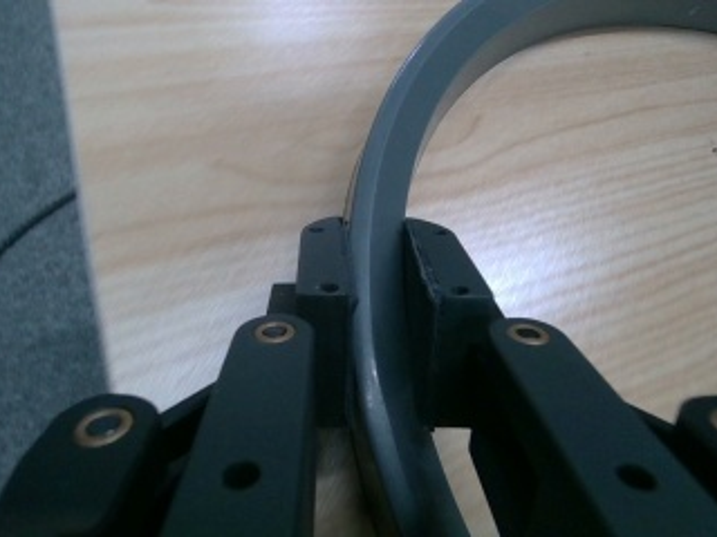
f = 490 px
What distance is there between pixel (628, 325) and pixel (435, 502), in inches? 3.0 in
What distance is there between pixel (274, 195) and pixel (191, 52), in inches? 2.1 in
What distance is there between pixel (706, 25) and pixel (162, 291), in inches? 8.1 in
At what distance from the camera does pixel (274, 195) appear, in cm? 12.2 cm
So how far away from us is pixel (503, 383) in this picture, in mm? 69 mm
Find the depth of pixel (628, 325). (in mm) 124 mm
